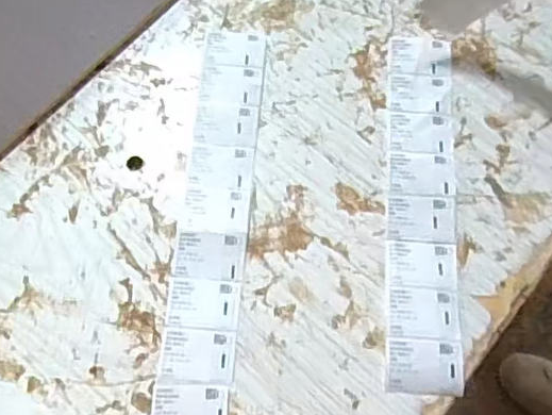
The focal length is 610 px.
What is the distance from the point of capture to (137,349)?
51.0 cm

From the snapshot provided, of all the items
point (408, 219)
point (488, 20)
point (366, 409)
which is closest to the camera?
point (366, 409)

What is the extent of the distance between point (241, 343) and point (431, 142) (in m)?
0.253

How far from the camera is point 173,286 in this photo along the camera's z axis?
528 mm

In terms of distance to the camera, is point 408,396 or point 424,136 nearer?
point 408,396

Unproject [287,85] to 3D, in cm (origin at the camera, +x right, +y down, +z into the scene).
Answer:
(1.1, -11.9, 59.4)

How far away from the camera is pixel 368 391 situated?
503 mm

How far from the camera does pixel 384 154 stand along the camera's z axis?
0.569 meters

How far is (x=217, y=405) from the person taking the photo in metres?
0.496

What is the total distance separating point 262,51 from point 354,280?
0.801ft

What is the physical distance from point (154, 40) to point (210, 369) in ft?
1.068

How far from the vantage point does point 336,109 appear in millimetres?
589

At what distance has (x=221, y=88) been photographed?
1.936ft

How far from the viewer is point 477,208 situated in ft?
1.834

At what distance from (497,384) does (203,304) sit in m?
0.945

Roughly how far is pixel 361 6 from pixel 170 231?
304 mm

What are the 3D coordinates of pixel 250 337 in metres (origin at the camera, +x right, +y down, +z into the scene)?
(-0.021, 0.108, 0.516)

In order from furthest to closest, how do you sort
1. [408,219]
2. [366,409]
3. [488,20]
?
[488,20]
[408,219]
[366,409]

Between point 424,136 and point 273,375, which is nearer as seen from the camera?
point 273,375

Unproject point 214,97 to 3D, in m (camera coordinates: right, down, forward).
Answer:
(-0.060, -0.106, 0.588)

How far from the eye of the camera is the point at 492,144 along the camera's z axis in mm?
579

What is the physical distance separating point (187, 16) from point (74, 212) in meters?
0.231
